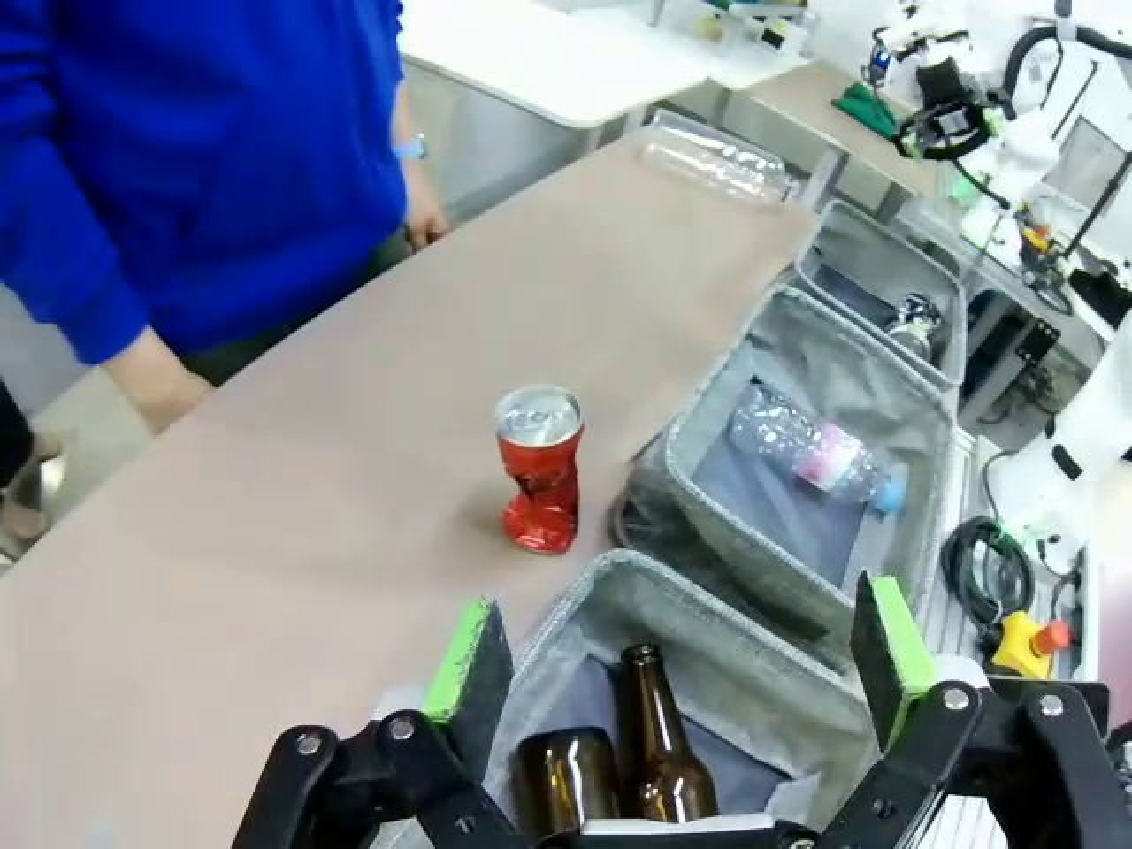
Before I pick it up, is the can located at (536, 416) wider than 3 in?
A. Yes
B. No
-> B
